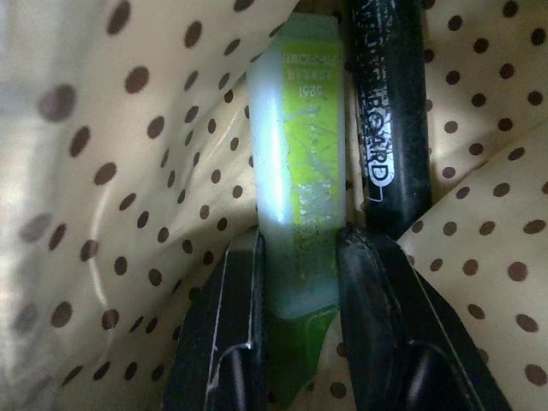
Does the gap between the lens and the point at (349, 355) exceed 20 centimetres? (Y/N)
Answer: N
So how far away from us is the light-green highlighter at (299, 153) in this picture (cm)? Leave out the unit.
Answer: 8.5
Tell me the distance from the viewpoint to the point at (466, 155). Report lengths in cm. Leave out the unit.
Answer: 10.1
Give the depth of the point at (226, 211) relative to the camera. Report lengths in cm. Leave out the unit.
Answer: 9.9
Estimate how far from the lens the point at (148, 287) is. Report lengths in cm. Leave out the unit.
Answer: 7.7
